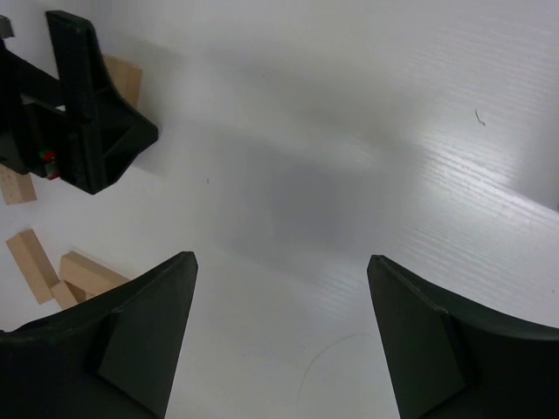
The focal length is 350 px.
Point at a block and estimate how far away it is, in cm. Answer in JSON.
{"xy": [26, 249], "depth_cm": 34.4}
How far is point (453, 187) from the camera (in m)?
0.233
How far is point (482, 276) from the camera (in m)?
0.239
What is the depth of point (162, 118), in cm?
28.4
